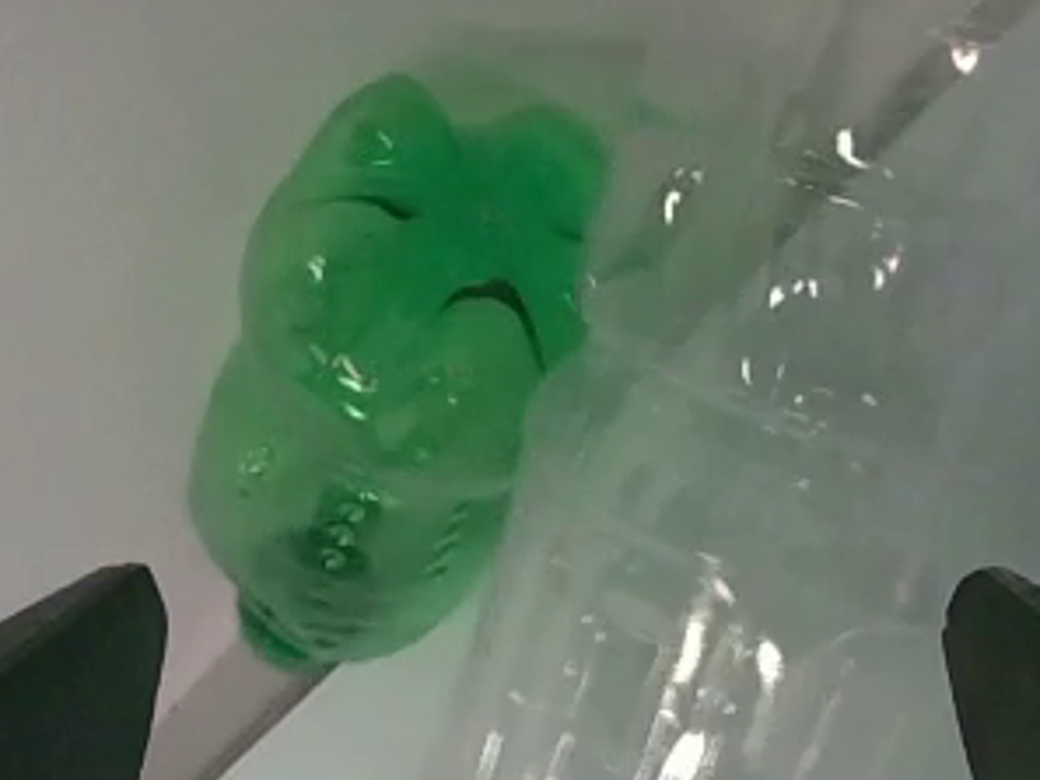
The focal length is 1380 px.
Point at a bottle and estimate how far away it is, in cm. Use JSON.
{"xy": [418, 250], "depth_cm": 19.0}
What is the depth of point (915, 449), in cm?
20.0
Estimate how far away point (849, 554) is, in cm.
21.1
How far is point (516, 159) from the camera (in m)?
0.20
